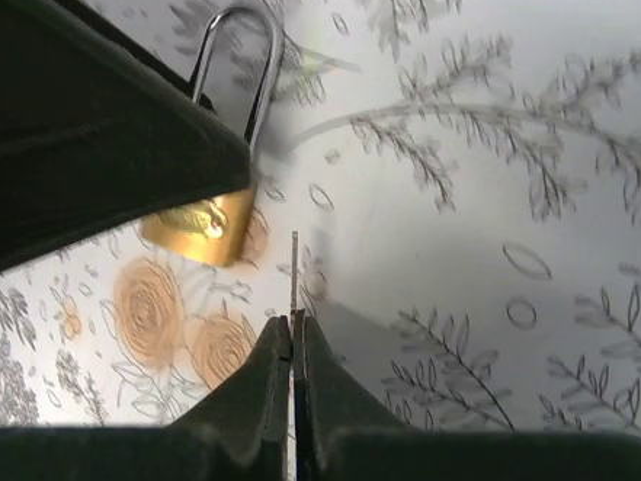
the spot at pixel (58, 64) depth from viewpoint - 10.8 cm.
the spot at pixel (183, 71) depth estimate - 18.4 cm.
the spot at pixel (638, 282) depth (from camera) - 11.0 cm.
